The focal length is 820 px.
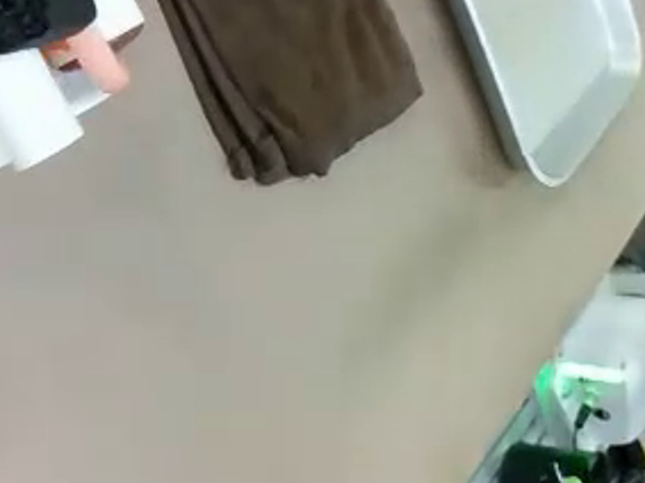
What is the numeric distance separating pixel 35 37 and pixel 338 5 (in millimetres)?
327

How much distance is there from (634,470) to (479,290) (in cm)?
60.9

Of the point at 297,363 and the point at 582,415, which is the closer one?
the point at 297,363

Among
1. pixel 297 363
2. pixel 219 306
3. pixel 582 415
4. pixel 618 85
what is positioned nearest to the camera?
pixel 219 306

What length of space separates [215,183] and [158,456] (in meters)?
0.143

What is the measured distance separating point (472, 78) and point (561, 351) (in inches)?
17.66

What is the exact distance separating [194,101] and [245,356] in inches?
5.39

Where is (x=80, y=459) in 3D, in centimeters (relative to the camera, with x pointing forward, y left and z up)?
(35.7, 11.1, -9.9)

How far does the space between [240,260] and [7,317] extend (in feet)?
0.447

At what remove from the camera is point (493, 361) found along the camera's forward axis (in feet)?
2.001

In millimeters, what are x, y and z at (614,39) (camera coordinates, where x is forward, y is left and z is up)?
(812, -306, 214)

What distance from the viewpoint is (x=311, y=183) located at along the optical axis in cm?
47.6

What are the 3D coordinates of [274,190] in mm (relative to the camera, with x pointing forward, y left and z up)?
(456, 26, 29)

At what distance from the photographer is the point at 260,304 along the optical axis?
0.443 m

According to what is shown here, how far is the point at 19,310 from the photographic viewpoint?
34.0 cm

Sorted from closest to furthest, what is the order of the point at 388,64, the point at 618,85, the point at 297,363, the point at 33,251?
the point at 33,251, the point at 297,363, the point at 388,64, the point at 618,85

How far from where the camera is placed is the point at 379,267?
1.695 ft

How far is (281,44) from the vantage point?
0.455 meters

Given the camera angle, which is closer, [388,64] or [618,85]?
[388,64]

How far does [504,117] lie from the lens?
0.605 m

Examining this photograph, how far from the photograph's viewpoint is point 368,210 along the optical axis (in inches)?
20.18

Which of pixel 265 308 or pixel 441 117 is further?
pixel 441 117

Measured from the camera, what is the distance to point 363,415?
0.499 meters
